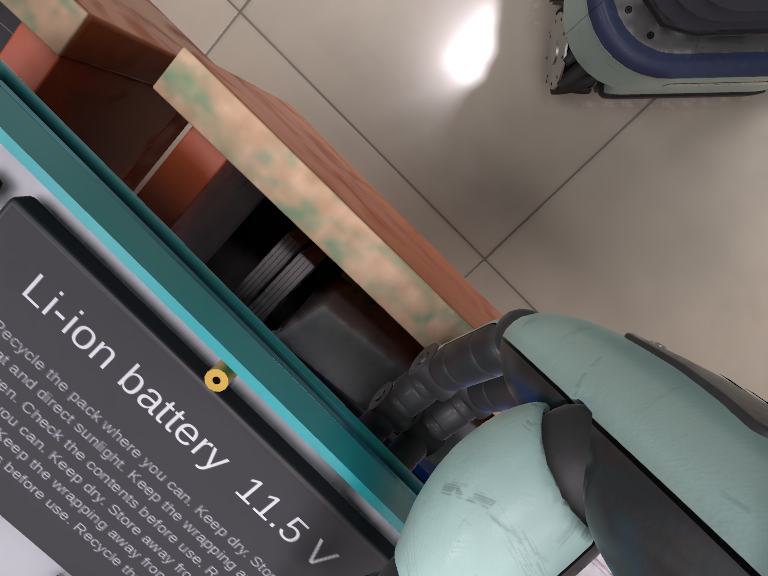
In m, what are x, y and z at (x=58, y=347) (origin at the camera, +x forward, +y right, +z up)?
(0.125, -0.084, -0.015)

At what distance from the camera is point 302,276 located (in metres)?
0.191

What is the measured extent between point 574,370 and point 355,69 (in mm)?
850

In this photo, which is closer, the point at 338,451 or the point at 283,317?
the point at 338,451

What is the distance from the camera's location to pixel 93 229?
0.112 m

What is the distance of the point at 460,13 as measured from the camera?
80.2 cm

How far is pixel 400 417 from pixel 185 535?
0.230 ft

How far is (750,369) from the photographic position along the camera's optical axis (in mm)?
911

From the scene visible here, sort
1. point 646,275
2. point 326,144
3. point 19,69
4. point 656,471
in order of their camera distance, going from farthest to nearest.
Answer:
point 646,275, point 326,144, point 19,69, point 656,471

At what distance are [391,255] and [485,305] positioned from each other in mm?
116

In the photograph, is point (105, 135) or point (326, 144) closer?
point (105, 135)

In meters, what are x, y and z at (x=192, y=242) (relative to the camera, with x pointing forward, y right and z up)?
(0.208, -0.082, 0.020)

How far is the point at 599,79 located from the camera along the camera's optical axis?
2.255 ft

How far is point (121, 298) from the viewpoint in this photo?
0.122 metres

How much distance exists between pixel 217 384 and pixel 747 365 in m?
1.079

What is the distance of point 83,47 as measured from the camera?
16.1cm

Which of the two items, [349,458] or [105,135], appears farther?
[105,135]

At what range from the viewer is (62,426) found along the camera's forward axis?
0.130m

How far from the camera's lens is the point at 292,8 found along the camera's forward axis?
0.817 metres

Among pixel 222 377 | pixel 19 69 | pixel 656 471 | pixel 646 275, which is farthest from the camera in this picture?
pixel 646 275

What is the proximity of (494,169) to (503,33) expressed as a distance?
0.219m

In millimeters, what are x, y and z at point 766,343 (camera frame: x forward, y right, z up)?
(898, 709, -103)

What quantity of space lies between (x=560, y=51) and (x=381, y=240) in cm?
70.6
